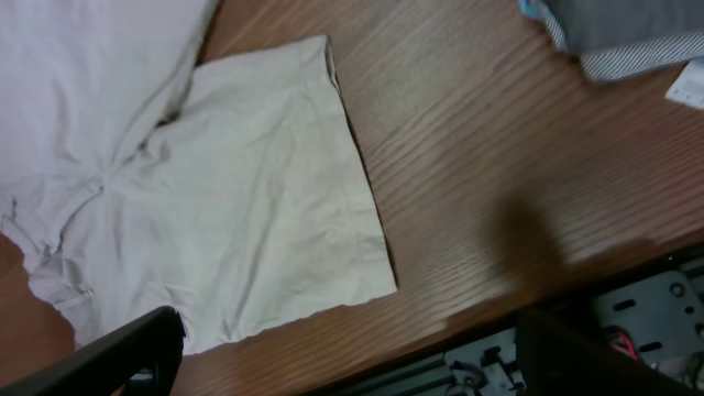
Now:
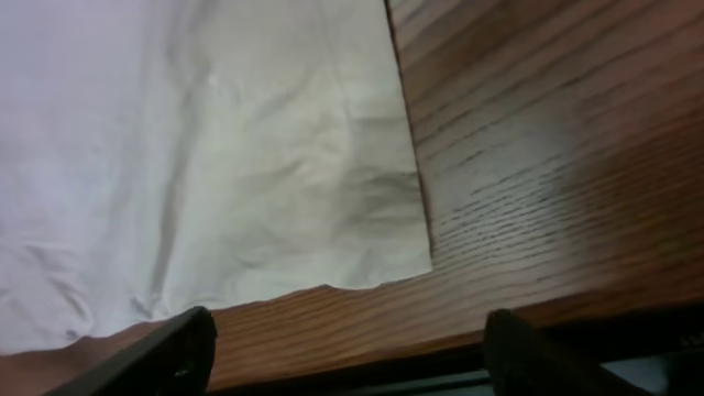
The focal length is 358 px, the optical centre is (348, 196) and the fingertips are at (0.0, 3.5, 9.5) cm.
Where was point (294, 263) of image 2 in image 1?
[322, 288]
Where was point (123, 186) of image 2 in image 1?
[231, 248]
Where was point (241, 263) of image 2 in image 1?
[292, 292]
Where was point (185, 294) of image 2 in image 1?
[255, 320]
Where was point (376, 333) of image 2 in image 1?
[372, 342]
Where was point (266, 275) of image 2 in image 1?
[307, 297]
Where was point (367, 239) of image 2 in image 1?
[361, 272]
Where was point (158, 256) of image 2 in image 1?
[243, 292]
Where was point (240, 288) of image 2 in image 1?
[290, 308]
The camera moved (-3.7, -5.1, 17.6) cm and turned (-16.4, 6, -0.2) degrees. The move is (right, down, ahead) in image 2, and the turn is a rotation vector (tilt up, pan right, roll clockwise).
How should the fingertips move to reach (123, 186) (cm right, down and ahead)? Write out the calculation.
Match in image 1: (231, 248)
Lens distortion: small
With the camera's turn undone = (231, 248) rotated by (16.4, -6, 0.2) degrees = (188, 144)
Disparity in x = 188 - 123 = 65 px
Pixels from centre = 188 - 348 = -160 px
Depth = (focal length × move right - pixels from centre × move ahead) / disparity = (358 × (-3.7) - (-160) × 17.6) / 65 = (-1324.6 - (-2816)) / 65 = 1491.4 / 65 = 22.9 cm
Right of the camera ≈ -14.6 cm
Down from the camera ≈ -0.7 cm
From the fingertips = (right, down, depth) - fingertips = (-14.6, -0.7, 22.9) - (0.0, 3.5, 9.5) = (-14.6, -4.2, 13.4) cm
Between the fingers? no
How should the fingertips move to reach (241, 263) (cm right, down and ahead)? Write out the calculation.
Match in image 1: (292, 292)
Lens distortion: small
With the camera's turn undone = (292, 292) rotated by (16.4, -6, 0.2) degrees = (255, 188)
Disparity in y = 188 - 263 = -75 px
Pixels from centre = 188 - 196 = -8 px
Depth = (focal length × move down - pixels from centre × move ahead) / disparity = (358 × (-5.1) - (-8) × 17.6) / (-75) = (-1825.8 - (-140.8)) / (-75) = -1685 / (-75) = 22.5 cm
Right of the camera = (x - centre x) × depth / focal length = (241 - 348) × 22.5 / 358 = -6.7 cm
Down from the camera = (y - centre y) × depth / focal length = (263 - 196) × 22.5 / 358 = 4.2 cm
From the fingertips = (right, down, depth) - fingertips = (-6.7, 4.2, 22.5) - (0.0, 3.5, 9.5) = (-6.7, 0.7, 13.0) cm
Between the fingers? no
